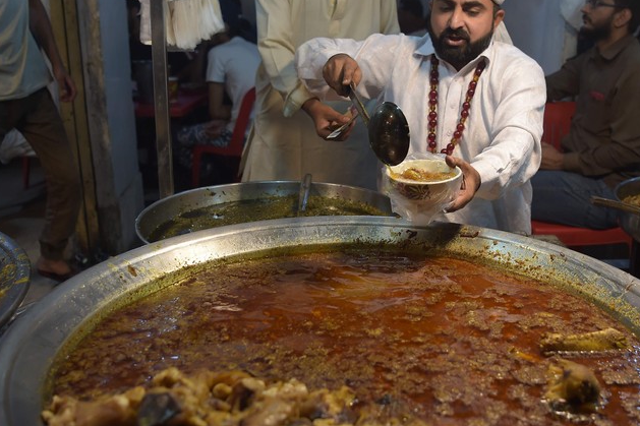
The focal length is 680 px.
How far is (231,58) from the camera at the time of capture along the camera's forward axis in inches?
269

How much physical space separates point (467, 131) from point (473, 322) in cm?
153

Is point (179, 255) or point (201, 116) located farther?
point (201, 116)

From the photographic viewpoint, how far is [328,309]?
1.85 m

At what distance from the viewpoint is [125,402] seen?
4.04ft

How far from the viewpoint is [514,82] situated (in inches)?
115

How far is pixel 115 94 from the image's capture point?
18.6 feet

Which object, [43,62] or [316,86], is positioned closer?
[316,86]

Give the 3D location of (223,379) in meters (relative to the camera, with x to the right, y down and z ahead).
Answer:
(-0.20, 0.34, 1.43)

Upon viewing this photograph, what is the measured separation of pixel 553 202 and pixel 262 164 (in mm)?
1908

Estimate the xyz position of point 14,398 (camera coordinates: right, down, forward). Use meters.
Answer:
(-0.55, 0.34, 1.29)

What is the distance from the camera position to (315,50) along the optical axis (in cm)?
331

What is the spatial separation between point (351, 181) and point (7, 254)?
9.54ft

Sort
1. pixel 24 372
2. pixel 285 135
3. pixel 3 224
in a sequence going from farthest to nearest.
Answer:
pixel 3 224 > pixel 285 135 > pixel 24 372

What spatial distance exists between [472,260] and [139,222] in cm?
116

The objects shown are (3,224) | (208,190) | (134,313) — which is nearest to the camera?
(134,313)

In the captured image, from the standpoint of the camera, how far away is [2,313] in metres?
1.61

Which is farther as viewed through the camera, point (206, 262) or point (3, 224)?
point (3, 224)

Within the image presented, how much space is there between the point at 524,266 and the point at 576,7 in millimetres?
4161

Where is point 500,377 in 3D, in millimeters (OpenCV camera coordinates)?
(409, 375, 1526)

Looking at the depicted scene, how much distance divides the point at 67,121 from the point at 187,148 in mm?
1615

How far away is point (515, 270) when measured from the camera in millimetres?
2066

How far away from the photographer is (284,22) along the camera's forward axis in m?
3.97
